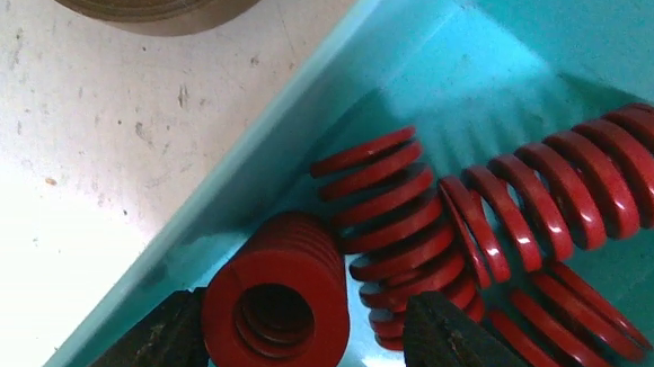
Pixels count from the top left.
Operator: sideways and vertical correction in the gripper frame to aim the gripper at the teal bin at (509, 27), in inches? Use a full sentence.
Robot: The sideways and vertical offset from the gripper's axis to the teal bin at (509, 27) is 2.1in right and 2.1in up.
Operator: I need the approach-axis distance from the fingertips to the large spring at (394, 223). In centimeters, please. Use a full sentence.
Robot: Looking down the gripper's axis, the fingertips are behind the large spring at (394, 223) by 1.6cm.
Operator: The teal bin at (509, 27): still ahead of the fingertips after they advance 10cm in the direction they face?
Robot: No
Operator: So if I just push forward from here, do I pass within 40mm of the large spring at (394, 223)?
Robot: Yes
